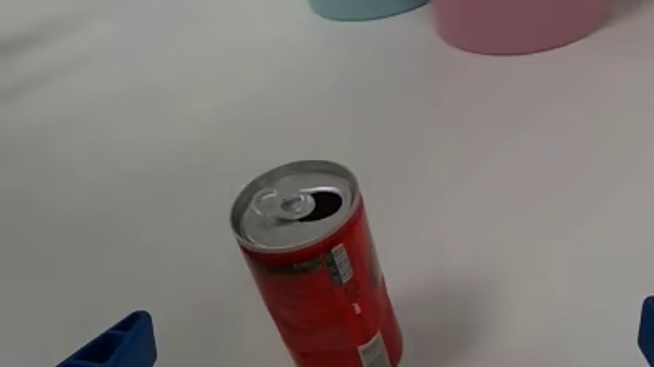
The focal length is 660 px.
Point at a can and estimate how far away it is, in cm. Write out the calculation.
Location: (307, 242)
Edge pixels: (263, 300), (377, 262)
Apparent span = sqrt((377 - 263)^2 + (300 - 262)^2) = 120 px
True span: about 4.8 cm
Distance = focal length * true span / apparent span = 660 * 4.8 / 120 = 26.4 cm
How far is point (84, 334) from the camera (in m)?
0.36
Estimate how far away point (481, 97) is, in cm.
48.0
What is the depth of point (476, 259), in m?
0.35
